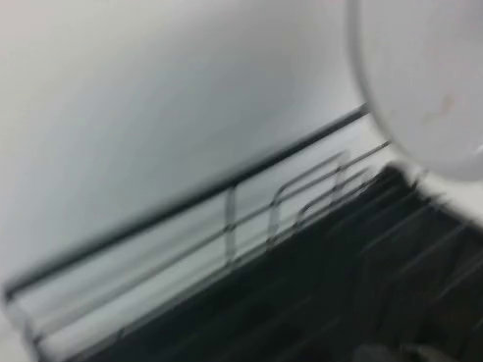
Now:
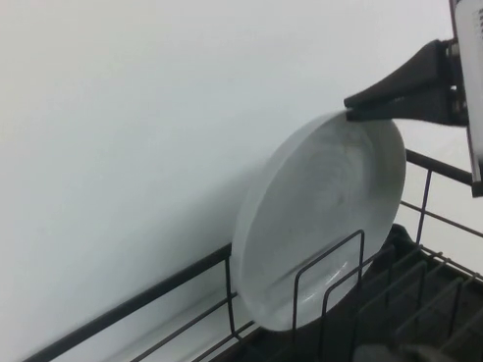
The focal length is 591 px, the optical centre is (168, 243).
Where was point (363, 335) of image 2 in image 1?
[360, 272]
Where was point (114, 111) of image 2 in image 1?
[130, 17]
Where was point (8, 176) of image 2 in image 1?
[13, 81]
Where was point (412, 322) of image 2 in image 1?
[410, 263]
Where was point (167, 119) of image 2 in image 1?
[185, 31]
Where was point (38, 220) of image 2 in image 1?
[42, 131]
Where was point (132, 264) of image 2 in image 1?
[134, 185]
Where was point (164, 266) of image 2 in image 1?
[166, 189]
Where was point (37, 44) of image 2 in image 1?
out of view
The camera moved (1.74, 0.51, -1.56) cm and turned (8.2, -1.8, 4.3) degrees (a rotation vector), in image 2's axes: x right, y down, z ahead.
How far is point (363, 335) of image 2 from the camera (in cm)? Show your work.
In image 1: (360, 272)
Lens distortion: small
With the camera's turn undone = (360, 272) rotated by (-8.2, 1.8, -4.3) degrees = (389, 343)
Disparity in x = 389 − 363 = 26 px
Pixels from centre = 389 − 168 = 221 px
Depth = (focal length × move right − pixels from centre × move ahead) ÷ disparity = (591 × 1.74 − 221 × (-1.56)) ÷ 26 = (1028.34 − (-344.76)) ÷ 26 = 1373.1 ÷ 26 = 52.8 cm
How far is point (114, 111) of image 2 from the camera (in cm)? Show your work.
In image 1: (130, 17)
Lens distortion: small
With the camera's turn undone = (130, 17) rotated by (-8.2, 1.8, -4.3) degrees = (137, 112)
Disparity in x = 137 − 114 = 23 px
Pixels from centre = 137 − 168 = -31 px
Depth = (focal length × move right − pixels from centre × move ahead) ÷ disparity = (591 × 1.74 − (-31) × (-1.56)) ÷ 23 = (1028.34 − 48.36) ÷ 23 = 979.98 ÷ 23 = 42.6 cm
